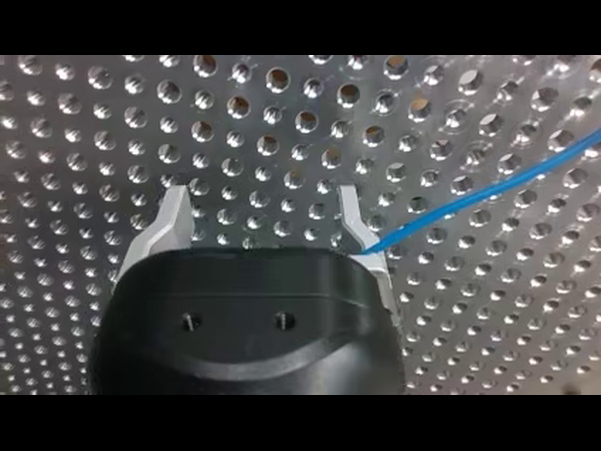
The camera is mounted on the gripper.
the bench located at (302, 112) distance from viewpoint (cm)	17.5
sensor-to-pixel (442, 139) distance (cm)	17.5
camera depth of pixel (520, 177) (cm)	17.9
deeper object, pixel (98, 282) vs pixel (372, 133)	pixel (98, 282)
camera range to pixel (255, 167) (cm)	19.2
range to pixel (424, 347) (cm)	24.8
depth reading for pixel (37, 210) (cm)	21.9
